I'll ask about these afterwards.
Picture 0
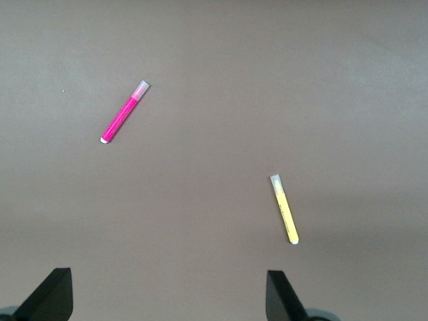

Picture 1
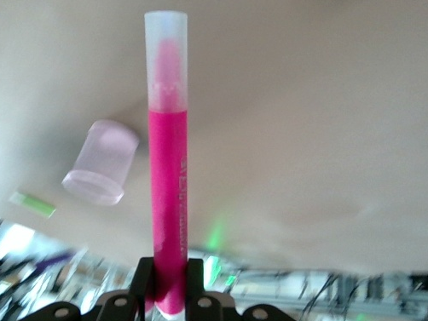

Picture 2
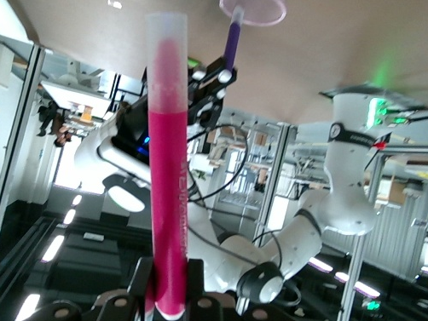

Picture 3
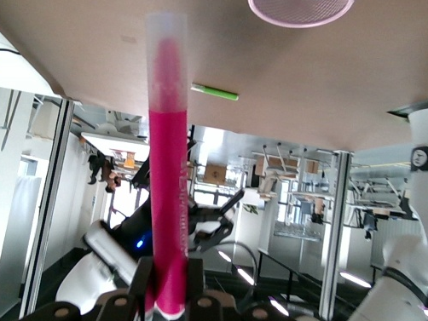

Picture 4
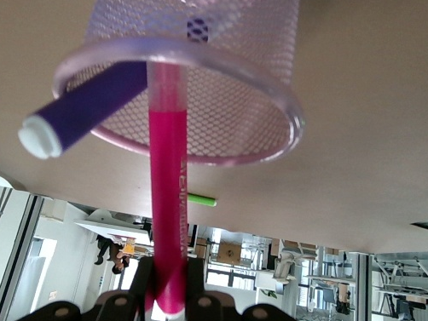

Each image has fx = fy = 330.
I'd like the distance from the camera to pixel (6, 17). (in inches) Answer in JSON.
{"result_in": 8.7}

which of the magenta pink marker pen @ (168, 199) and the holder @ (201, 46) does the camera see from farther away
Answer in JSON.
{"result": "magenta pink marker pen"}

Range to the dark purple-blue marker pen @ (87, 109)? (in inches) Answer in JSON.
{"result_in": 3.6}

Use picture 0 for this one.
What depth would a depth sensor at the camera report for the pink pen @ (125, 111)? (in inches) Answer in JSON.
{"result_in": 22.6}

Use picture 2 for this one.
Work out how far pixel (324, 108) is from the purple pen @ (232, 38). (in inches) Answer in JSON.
{"result_in": 32.6}

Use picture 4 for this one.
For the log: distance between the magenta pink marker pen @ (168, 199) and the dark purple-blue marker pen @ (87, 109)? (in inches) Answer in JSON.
{"result_in": 1.7}

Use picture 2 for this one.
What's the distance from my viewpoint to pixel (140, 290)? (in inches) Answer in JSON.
{"result_in": 5.0}

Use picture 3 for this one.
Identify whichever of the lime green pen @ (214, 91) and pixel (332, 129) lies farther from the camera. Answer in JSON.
{"result": "pixel (332, 129)"}

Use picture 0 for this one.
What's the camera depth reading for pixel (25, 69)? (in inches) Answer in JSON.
{"result_in": 22.6}

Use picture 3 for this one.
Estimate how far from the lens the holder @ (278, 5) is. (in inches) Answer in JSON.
{"result_in": 12.4}

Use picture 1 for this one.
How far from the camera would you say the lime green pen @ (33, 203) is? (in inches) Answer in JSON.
{"result_in": 37.6}

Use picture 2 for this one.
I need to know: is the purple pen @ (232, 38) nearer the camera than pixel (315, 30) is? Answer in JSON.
{"result": true}

